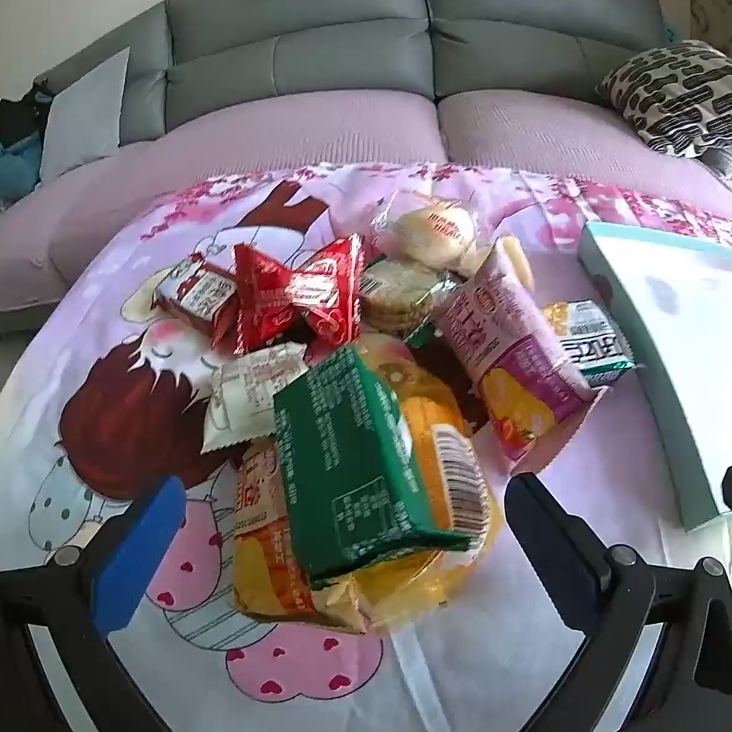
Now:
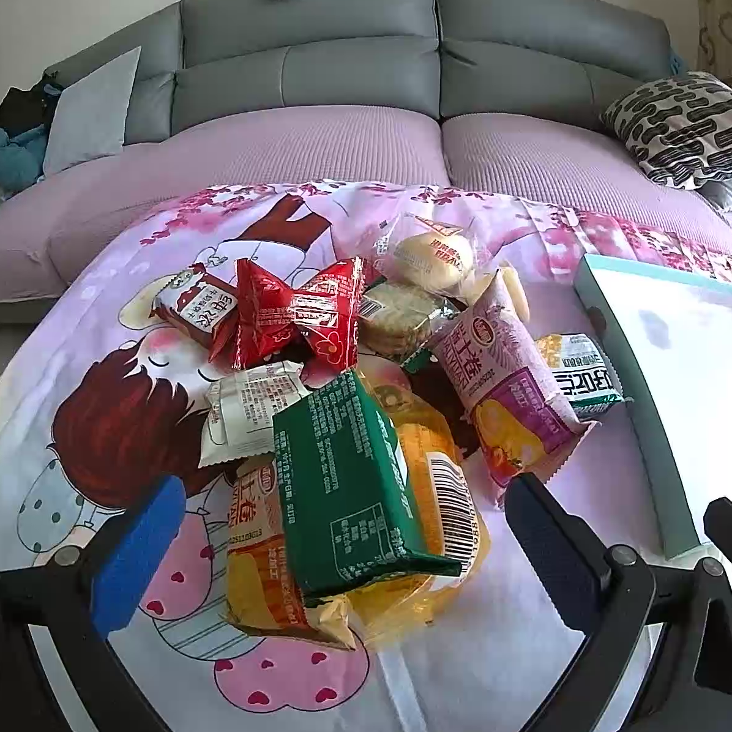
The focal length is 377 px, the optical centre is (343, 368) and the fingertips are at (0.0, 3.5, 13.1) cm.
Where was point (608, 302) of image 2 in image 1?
[613, 269]
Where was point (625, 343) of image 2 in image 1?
[633, 310]
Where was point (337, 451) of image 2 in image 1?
[337, 426]
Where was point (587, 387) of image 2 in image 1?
[597, 355]
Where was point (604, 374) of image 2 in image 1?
[613, 340]
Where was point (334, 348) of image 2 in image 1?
[336, 327]
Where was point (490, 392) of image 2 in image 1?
[496, 361]
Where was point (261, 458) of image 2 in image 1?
[264, 441]
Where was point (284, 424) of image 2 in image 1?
[284, 402]
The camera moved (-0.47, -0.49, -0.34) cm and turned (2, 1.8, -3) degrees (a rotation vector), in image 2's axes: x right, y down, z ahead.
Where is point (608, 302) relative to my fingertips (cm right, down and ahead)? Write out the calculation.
In image 1: (613, 269)
Lens distortion: too large to triangulate
Depth by eye ≈ 20.9 cm
Right of the camera ≈ 18.2 cm
Down from the camera ≈ -4.5 cm
Offset = (right, down, depth) − fingertips = (18.2, -4.5, 20.9) − (0.0, 3.5, 13.1) = (18.2, -8.0, 7.8) cm
Would the fingertips close on that exact spot? no
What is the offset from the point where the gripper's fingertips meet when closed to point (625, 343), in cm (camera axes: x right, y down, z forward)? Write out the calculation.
In image 1: (633, 310)
Lens distortion: too large to triangulate
Depth by eye ≈ 18.8 cm
Right of the camera ≈ 17.8 cm
Down from the camera ≈ -1.5 cm
Offset = (right, down, depth) − fingertips = (17.8, -1.5, 18.8) − (0.0, 3.5, 13.1) = (17.8, -5.0, 5.7) cm
Would the fingertips close on that exact spot? no
